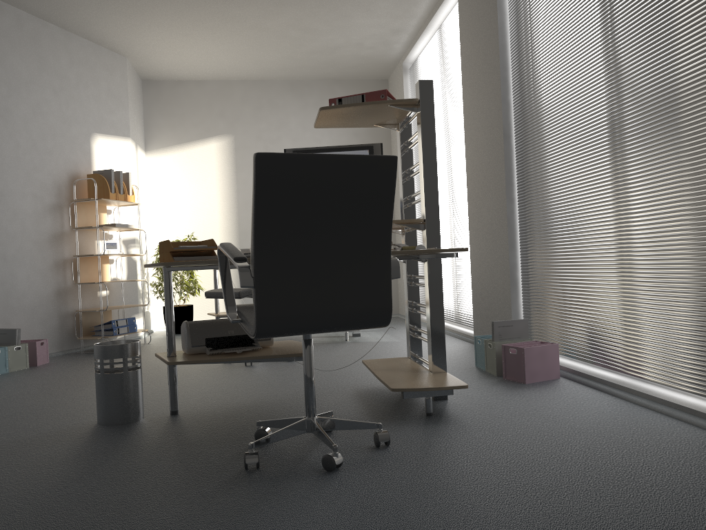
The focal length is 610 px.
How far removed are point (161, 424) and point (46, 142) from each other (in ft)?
12.2

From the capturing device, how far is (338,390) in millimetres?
3344

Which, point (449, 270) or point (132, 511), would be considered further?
point (449, 270)

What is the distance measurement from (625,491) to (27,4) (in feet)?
18.5

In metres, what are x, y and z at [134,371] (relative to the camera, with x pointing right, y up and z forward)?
(-1.02, -0.50, 2.85)

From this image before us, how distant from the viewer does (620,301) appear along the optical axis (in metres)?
2.99

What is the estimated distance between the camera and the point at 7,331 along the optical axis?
15.4 feet

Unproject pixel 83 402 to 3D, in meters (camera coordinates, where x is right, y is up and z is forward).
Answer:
(-1.47, -0.75, 3.34)

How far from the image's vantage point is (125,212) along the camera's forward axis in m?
6.38

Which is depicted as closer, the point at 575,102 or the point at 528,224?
the point at 575,102

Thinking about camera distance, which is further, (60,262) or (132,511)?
(60,262)

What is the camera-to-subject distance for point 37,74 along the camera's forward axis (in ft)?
17.6

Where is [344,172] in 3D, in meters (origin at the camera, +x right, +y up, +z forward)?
(-0.03, 0.30, 2.00)

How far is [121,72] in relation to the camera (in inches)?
253

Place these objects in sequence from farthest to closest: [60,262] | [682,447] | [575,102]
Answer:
1. [60,262]
2. [575,102]
3. [682,447]

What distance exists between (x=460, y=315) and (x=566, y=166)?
7.45ft

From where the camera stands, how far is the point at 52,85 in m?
5.53

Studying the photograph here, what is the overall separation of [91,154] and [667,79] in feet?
16.9

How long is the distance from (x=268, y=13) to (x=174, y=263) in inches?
146

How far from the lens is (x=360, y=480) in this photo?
1934mm

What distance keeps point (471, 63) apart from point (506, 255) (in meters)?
1.57

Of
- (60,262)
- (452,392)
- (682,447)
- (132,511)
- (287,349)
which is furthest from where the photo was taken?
(60,262)

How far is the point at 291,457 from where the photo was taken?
2.20 meters
